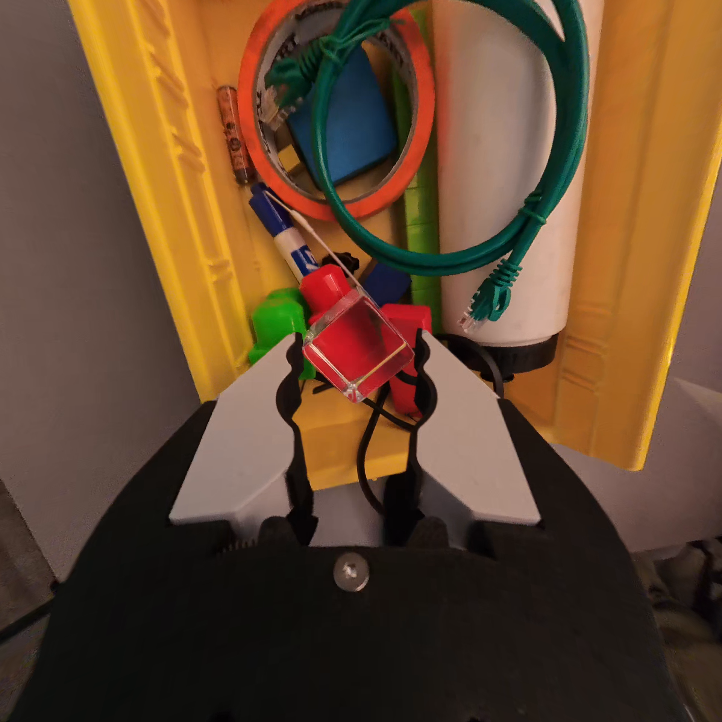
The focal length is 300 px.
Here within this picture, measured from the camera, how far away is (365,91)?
157mm

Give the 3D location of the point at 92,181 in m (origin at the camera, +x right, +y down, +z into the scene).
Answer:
(-0.152, -0.102, 0.172)

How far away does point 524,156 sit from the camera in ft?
0.443

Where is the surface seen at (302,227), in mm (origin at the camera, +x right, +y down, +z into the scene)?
(-37, -84, 191)

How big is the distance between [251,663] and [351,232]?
0.518 ft

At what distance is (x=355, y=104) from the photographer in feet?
0.518

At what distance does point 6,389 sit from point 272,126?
239 millimetres

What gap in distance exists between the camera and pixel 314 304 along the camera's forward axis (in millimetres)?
173

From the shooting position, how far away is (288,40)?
0.143 m

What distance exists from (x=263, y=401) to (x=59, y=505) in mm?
266

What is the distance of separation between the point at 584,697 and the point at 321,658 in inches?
1.33

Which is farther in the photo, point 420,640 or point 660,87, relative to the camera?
point 660,87

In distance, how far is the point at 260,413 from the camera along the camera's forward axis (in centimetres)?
8.8

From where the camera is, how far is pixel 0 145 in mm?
161

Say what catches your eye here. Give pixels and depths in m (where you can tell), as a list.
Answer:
- coiled green cable [449, 156]
- blue-capped marker [281, 234]: 0.178 m
- white cylinder [500, 195]: 0.144 m
- small red bottle [351, 343]: 0.139 m
- battery [234, 137]: 0.166 m
- yellow bin [164, 234]: 0.101 m

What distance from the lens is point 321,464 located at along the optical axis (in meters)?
0.206

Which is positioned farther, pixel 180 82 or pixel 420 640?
pixel 180 82

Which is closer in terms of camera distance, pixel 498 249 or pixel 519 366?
pixel 498 249
